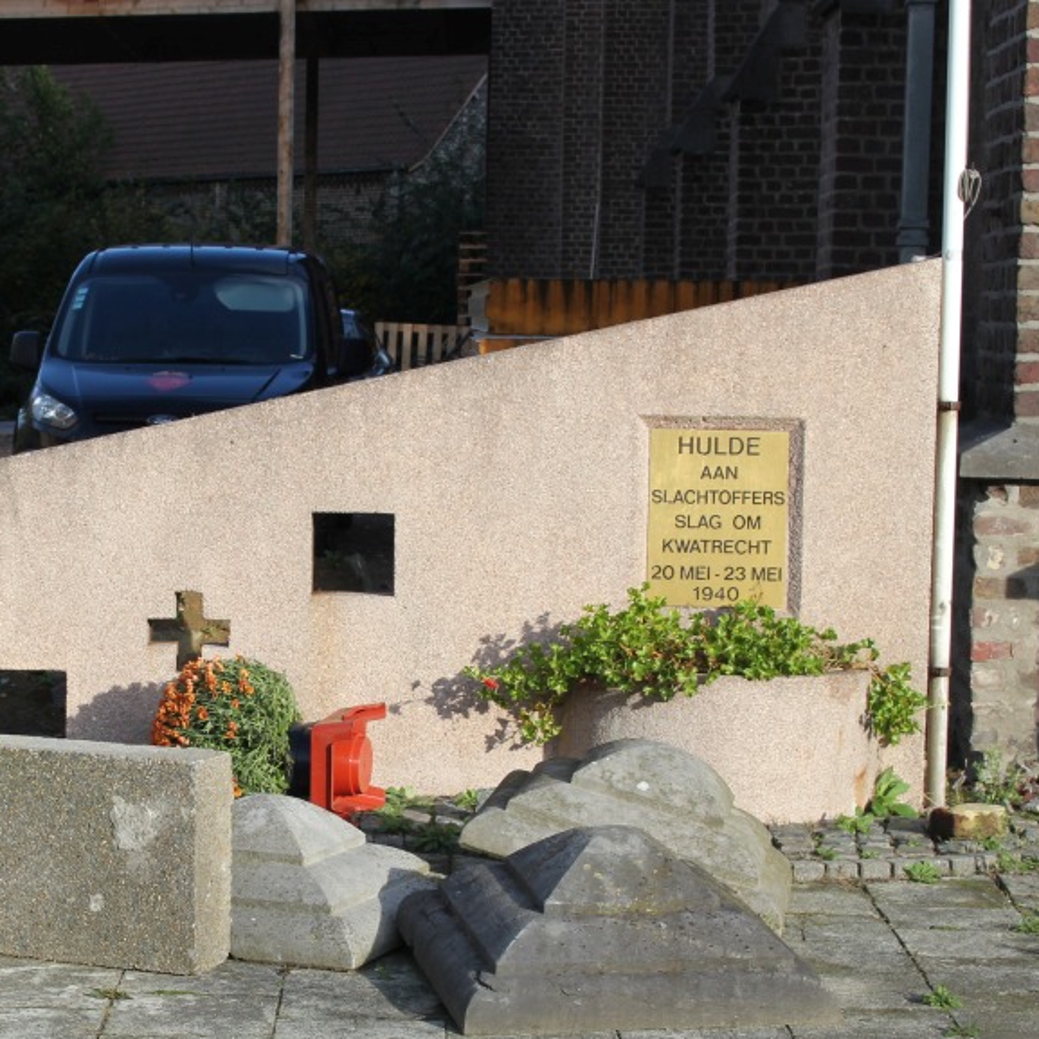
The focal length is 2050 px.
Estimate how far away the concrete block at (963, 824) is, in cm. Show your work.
Opposite edges: (928, 822), (1009, 822)
Real size ≈ 31.0 cm
Size in the image = 1009 - 928 = 81 px
Distance = focal length × real size / size in the image = 2050 × 31.0 / 81 = 784.6 cm
